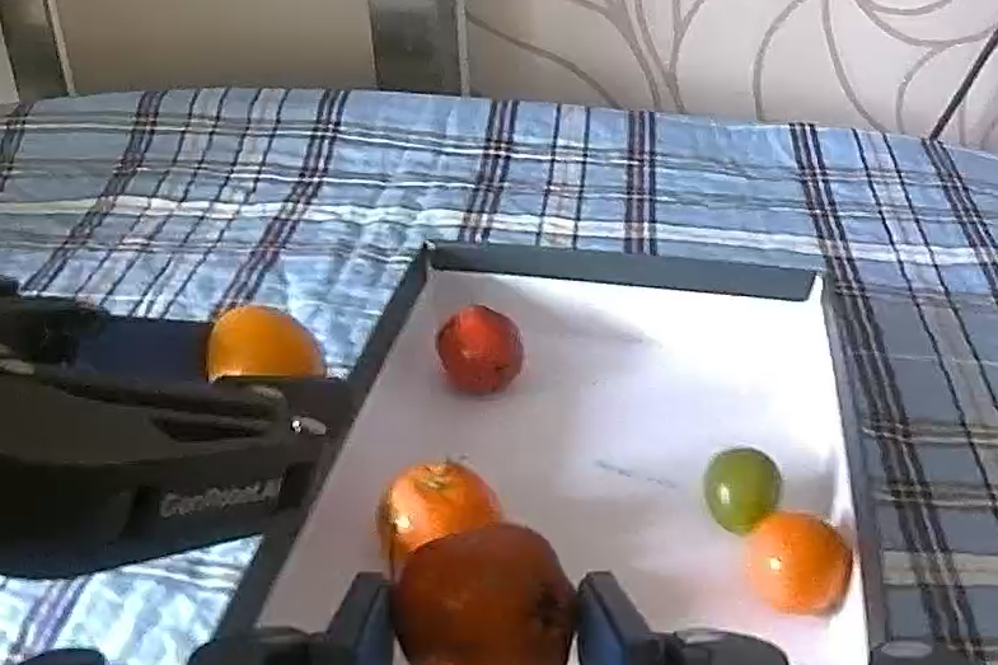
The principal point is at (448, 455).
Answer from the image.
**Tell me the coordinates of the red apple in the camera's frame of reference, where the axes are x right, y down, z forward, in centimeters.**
(0.1, 3.4, 12.9)

